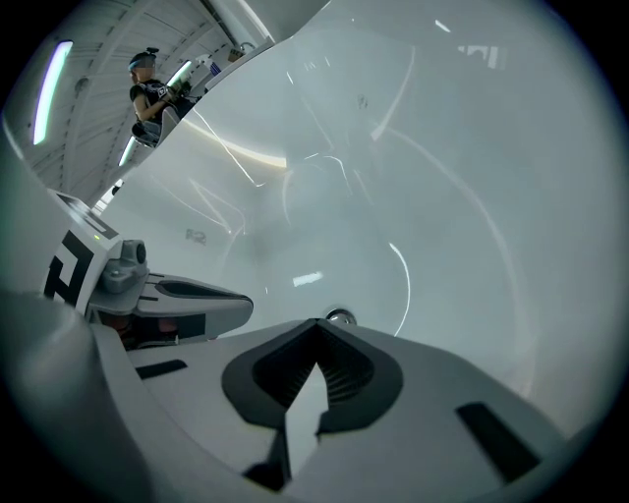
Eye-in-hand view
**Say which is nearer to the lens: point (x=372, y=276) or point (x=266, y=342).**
point (x=266, y=342)

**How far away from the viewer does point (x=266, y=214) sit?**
~52 cm

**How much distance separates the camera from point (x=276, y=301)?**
~35 cm

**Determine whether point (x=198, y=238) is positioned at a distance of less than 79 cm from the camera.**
yes

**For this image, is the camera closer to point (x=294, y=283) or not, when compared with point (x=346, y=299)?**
no

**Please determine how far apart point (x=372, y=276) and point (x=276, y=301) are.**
~24 cm

